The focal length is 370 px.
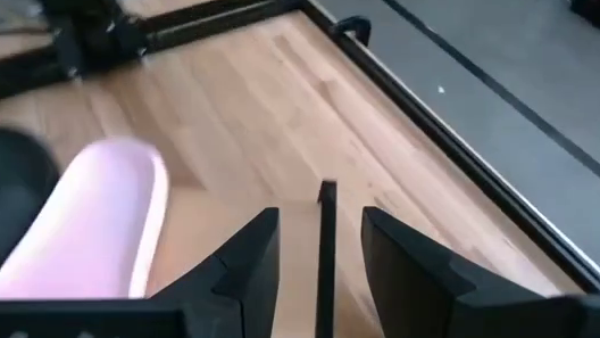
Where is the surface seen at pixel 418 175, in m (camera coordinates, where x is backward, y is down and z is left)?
(-0.522, 0.009, -0.167)

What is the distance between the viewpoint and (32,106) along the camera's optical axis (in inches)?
20.85

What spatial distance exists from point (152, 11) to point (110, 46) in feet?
0.491

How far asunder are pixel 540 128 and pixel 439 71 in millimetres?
576

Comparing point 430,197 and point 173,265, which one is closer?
point 173,265

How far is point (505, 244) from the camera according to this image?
0.474m

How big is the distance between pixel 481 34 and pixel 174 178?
7.697 feet

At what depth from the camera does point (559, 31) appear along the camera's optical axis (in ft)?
7.692

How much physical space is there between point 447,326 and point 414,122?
54.8 centimetres

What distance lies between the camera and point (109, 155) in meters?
0.277

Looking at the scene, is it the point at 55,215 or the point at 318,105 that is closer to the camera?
the point at 55,215

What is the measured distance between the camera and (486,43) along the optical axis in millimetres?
2212

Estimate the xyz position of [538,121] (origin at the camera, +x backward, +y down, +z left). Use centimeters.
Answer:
(-187.4, -24.3, -120.4)

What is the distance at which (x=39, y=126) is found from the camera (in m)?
0.510

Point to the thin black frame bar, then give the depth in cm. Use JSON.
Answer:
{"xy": [325, 232], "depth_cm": 25.7}

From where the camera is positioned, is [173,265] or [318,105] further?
[318,105]

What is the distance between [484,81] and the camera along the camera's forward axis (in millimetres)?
2013

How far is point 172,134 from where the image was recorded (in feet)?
1.721
